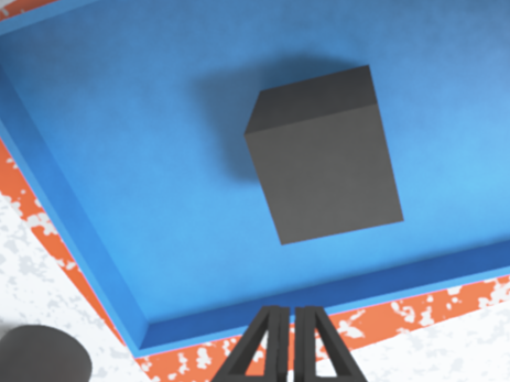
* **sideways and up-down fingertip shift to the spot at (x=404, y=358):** Right 0.06 metres and down 0.16 metres
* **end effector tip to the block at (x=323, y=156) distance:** 0.09 metres
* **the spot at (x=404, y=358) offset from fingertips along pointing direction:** 0.14 metres
